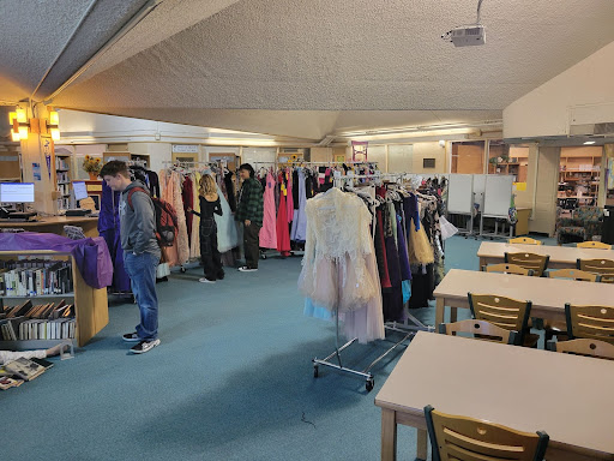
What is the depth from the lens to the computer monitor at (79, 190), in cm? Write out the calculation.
Edges: (76, 181), (80, 200)
Physical size across the line of sight ~ 30.3 cm
Size in pixels = sqrt((80 - 76)**2 + (200 - 181)**2) = 19 px
Focal length ~ 440 px
Depth = focal length * physical size / size in pixels = 440 * 30.3 / 19 = 701.7 cm
